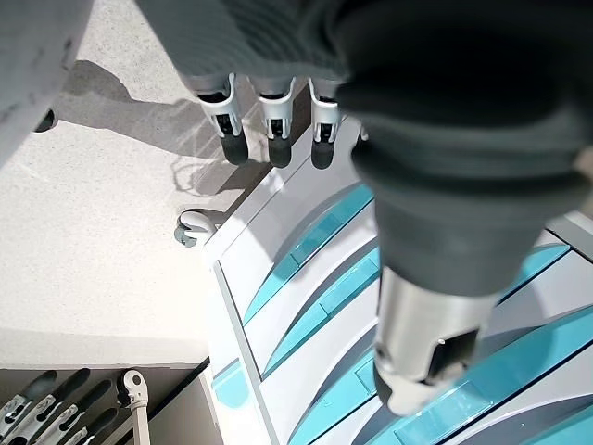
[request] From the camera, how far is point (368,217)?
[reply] Depth: 454 mm.
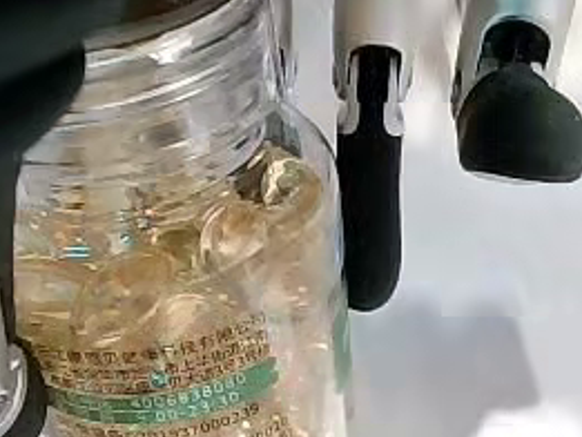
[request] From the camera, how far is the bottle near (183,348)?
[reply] Depth: 85 mm.
